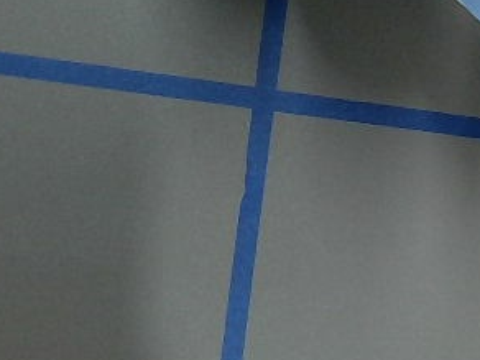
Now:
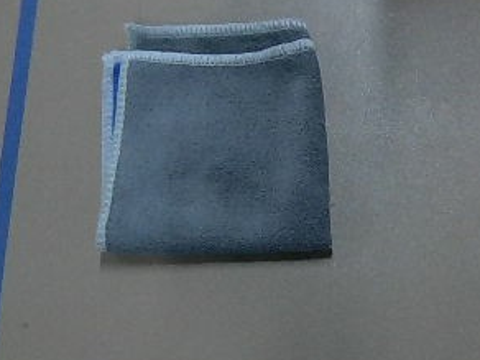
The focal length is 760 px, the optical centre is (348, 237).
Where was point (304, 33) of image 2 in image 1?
out of view
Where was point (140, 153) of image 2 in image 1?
out of view
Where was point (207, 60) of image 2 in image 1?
out of view
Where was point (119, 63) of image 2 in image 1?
out of view
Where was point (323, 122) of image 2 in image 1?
out of view
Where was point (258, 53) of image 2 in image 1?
out of view
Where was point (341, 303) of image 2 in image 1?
out of view
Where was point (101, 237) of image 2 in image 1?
out of view
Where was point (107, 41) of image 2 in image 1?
out of view
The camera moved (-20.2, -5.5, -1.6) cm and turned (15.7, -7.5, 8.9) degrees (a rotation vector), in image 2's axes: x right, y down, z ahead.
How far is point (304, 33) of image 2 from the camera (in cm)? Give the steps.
Match in image 1: out of view, so can't triangulate
Depth by eye ~ 43.3 cm
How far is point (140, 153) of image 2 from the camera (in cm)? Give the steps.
Match in image 1: out of view, so can't triangulate
Depth by eye ~ 41.4 cm
